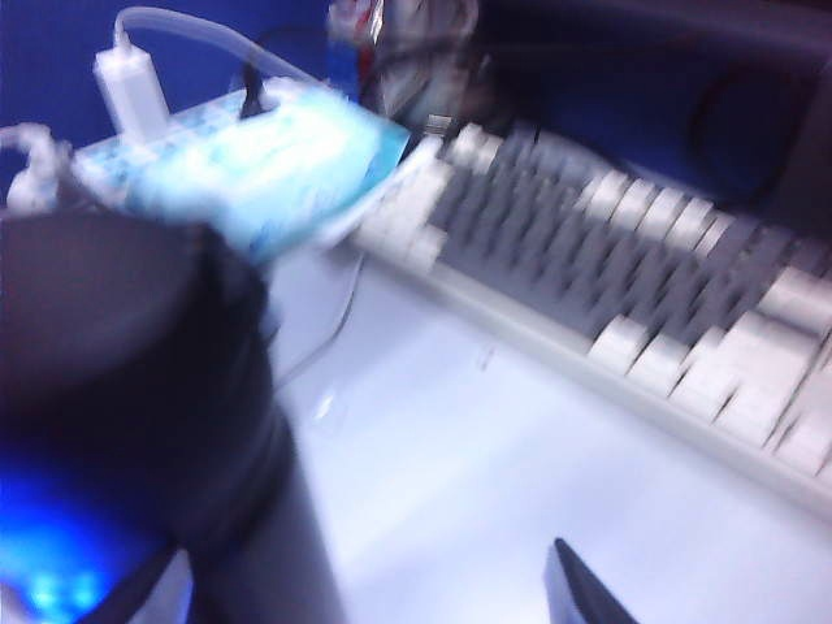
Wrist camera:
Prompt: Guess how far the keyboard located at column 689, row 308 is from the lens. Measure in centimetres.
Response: ~33.3 cm.

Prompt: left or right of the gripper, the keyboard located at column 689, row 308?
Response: Right.

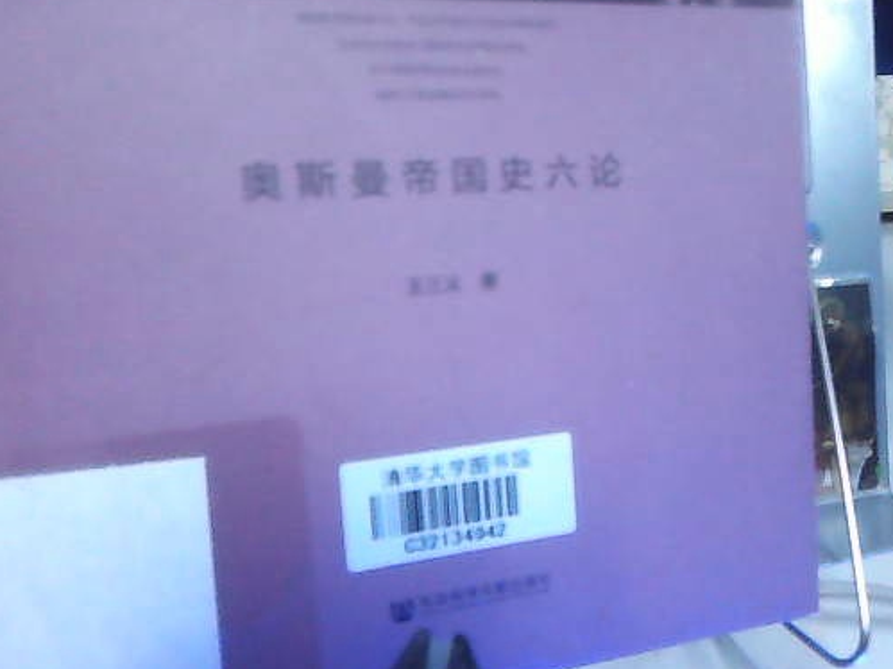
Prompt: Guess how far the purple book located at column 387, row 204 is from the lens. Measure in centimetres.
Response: ~13.2 cm.

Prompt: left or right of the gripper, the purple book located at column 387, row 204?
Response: Left.

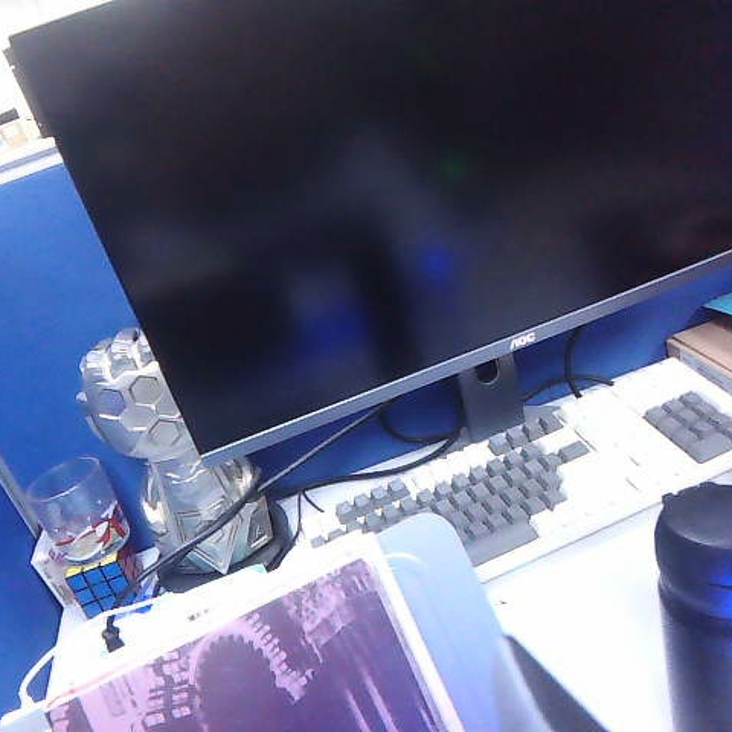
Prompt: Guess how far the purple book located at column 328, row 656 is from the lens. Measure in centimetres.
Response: ~29.5 cm.

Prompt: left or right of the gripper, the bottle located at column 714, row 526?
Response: Right.

